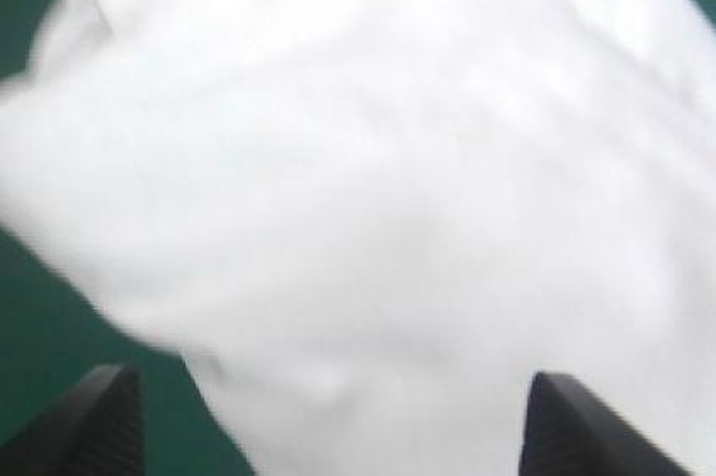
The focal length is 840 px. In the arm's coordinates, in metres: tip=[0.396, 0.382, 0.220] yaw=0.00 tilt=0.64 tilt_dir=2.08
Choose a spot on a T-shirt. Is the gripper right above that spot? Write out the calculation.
T-shirt: at (427, 232)
Where the gripper would land: (473, 401)
Error right in the picture ~ -0.014 m
Error up in the picture ~ 0.049 m
Picture right, in the arm's axes = (cos(yaw), sin(yaw)) = (cos(0.00), sin(0.00)) = (1.000, 0.000)
Picture up, in the arm's axes = (-sin(yaw), cos(yaw)) = (0.000, 1.000)
Move = error right * picture right + error up * picture up = -0.014 * (1.000, 0.000) + 0.049 * (0.000, 1.000) = (-0.014, 0.049) m
New position = tip + move = (0.396, 0.382) + (-0.014, 0.049) = (0.382, 0.431) m
Distance to move = sqrt((-0.014)**2 + 0.049**2) = 0.051 m
Lined up (within 0.02 m)? 0.051 >= 0.02, so no
